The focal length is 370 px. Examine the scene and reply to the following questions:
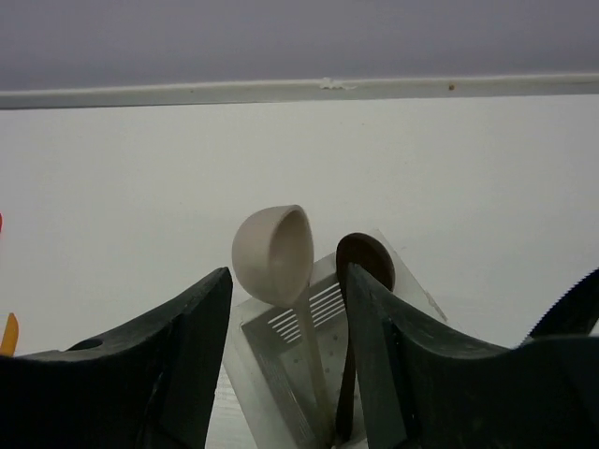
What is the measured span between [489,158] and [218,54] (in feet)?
1.078

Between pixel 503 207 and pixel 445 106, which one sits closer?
pixel 503 207

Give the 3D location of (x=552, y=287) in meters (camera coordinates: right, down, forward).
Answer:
(0.205, 0.049, 0.298)

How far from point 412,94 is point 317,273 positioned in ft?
1.007

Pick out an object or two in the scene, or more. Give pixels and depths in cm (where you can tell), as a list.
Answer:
- beige spoon (273,253): 16.3 cm
- dark brown spoon (366,260)

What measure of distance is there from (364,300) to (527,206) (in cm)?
29.4

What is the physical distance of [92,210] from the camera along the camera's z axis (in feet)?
1.321

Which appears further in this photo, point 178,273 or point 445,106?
point 445,106

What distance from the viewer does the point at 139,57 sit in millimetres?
460

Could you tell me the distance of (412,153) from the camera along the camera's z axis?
376 mm

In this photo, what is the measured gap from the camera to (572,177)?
1.113 feet

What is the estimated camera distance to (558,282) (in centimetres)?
29.9

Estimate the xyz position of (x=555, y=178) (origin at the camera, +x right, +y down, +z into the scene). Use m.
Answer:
(0.237, -0.046, 0.341)

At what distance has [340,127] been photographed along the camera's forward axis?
15.94 inches

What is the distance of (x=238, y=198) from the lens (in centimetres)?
38.2

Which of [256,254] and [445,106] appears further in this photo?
[445,106]

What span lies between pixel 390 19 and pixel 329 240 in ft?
0.782

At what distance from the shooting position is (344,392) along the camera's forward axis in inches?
8.31
